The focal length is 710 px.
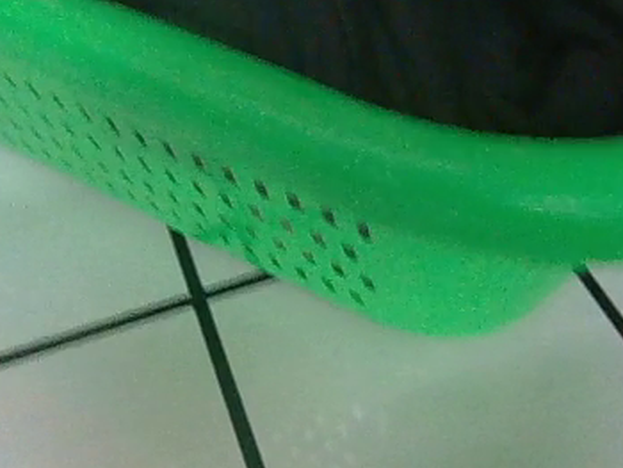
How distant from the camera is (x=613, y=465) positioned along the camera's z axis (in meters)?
0.159

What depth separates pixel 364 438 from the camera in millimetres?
163

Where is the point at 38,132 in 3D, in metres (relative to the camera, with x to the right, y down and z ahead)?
(-0.072, -0.027, 0.186)

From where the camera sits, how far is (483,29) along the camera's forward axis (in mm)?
160

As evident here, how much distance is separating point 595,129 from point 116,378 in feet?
0.412

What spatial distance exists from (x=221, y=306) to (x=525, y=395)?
8.0cm

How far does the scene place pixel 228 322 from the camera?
0.183 metres

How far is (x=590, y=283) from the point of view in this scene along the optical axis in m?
0.190

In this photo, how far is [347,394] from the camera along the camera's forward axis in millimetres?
170

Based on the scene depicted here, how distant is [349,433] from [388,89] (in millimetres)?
80

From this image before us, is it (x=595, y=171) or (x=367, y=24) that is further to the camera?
(x=367, y=24)

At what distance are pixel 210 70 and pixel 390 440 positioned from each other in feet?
0.327

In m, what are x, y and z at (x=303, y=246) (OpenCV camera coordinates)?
(-0.002, 0.003, 0.156)

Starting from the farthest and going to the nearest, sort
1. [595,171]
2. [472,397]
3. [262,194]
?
[472,397] > [262,194] > [595,171]

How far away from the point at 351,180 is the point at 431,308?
0.224ft

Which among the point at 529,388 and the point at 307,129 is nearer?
the point at 307,129

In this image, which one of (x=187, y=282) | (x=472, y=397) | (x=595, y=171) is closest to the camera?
(x=595, y=171)

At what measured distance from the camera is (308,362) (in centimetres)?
17.6

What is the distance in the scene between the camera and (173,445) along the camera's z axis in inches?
6.42

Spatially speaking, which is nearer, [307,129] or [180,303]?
[307,129]

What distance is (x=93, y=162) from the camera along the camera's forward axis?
0.602ft

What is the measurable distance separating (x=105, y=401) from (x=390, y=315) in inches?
2.84

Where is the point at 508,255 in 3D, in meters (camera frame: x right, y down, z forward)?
(0.027, 0.003, 0.098)
